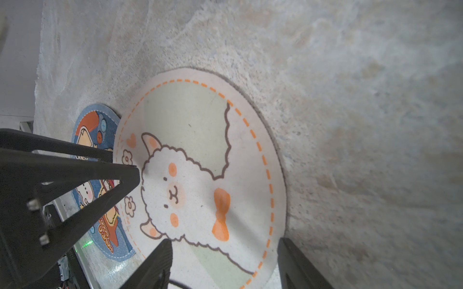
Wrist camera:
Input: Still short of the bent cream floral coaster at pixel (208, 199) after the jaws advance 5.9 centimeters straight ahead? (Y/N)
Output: N.
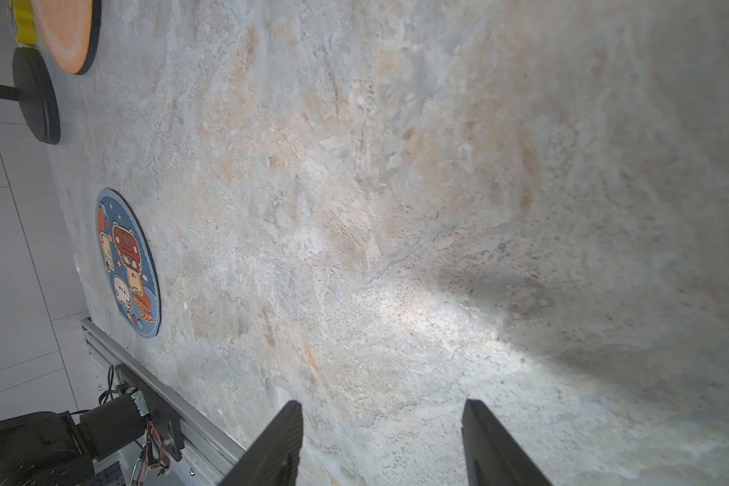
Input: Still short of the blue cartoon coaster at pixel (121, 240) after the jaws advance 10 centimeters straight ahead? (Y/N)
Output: Y.
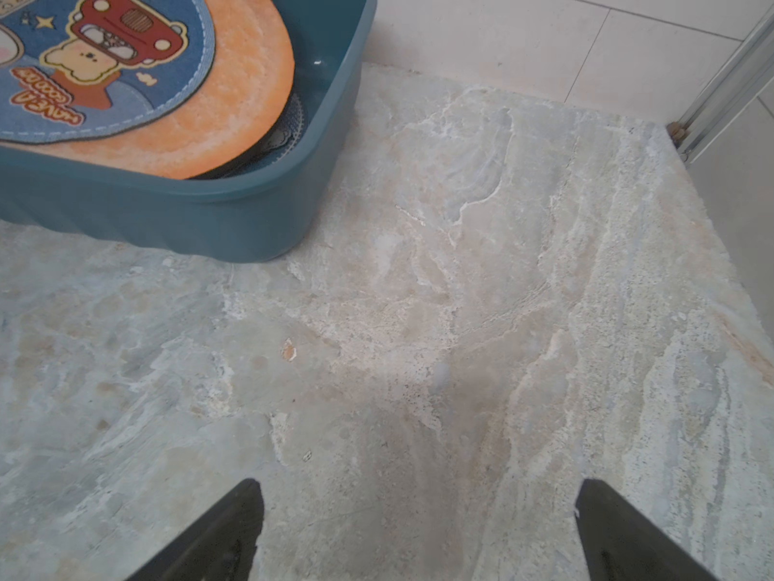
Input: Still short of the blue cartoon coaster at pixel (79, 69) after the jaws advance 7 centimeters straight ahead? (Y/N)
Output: Y.
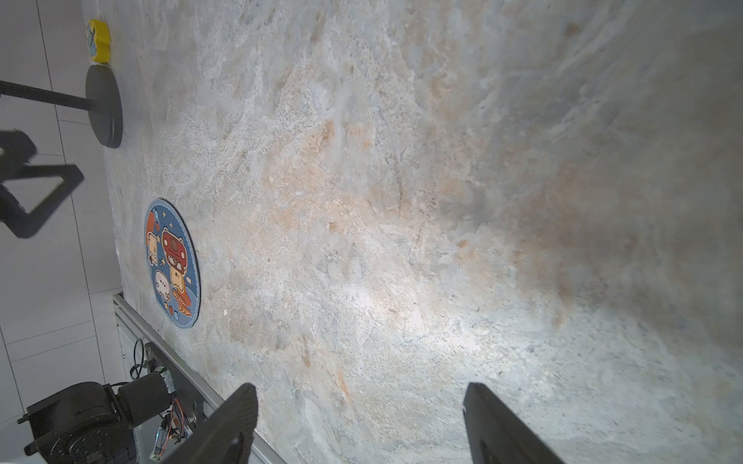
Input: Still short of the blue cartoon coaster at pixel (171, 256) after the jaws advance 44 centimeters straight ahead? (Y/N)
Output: N.
